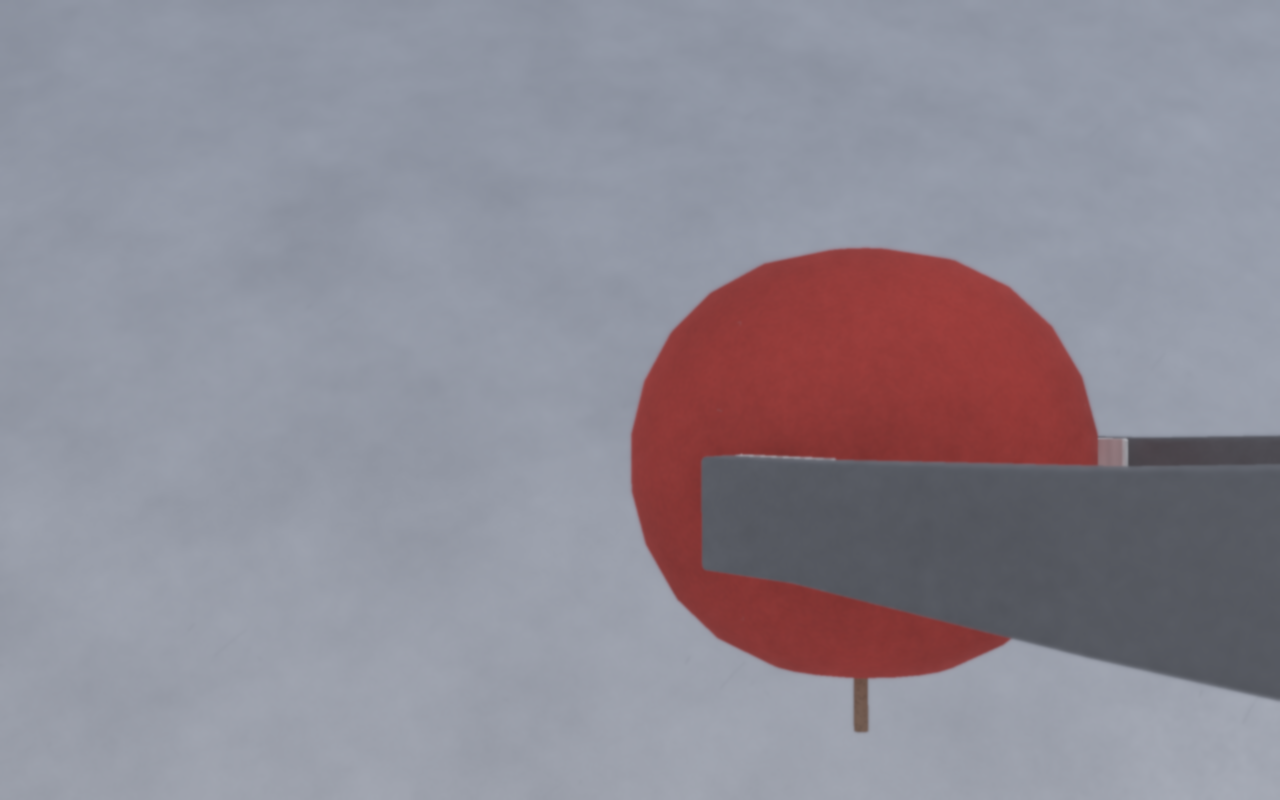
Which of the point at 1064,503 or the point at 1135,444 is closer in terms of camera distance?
the point at 1064,503

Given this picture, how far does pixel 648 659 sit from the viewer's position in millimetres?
529

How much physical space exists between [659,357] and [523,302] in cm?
42.8

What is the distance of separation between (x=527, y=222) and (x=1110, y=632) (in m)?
0.585

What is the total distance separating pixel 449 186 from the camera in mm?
735

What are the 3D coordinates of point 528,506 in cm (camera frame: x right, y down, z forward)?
(-4.4, 4.2, 58.1)

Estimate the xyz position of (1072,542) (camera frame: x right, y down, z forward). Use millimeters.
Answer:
(45, 15, 153)

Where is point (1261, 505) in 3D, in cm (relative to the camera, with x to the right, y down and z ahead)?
(5.7, 1.0, 13.6)

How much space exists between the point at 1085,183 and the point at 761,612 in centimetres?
57.3

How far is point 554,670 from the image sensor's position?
1.722 ft

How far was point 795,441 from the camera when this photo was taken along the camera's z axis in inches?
8.52

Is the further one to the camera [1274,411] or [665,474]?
[1274,411]

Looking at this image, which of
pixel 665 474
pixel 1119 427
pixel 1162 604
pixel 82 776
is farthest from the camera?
pixel 1119 427

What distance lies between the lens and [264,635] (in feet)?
1.755

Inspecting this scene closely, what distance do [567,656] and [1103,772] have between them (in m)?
0.188

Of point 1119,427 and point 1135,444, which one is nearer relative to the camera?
point 1135,444

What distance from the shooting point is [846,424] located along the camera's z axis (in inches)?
8.46

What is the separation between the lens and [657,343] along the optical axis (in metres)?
0.652

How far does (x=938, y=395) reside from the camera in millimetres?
216

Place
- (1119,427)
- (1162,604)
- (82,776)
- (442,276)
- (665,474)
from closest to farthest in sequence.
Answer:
(1162,604) < (665,474) < (82,776) < (1119,427) < (442,276)

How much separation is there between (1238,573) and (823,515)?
63mm

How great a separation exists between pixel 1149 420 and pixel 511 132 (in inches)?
13.86

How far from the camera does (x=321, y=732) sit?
0.505m
